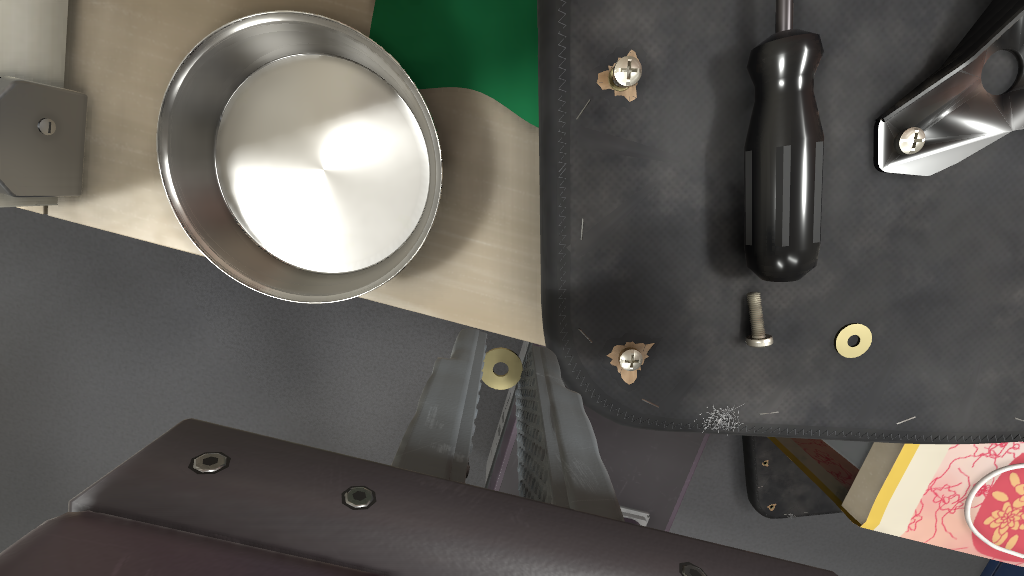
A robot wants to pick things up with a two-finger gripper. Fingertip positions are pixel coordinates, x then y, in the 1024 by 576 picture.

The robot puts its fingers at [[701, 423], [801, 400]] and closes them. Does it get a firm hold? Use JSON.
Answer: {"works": false, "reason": "misses"}

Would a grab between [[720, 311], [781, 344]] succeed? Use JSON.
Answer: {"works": true}

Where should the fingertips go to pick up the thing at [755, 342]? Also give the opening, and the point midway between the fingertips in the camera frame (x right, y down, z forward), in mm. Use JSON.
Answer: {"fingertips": [[728, 318], [784, 322]], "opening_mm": 28, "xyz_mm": [120, 16, 215]}

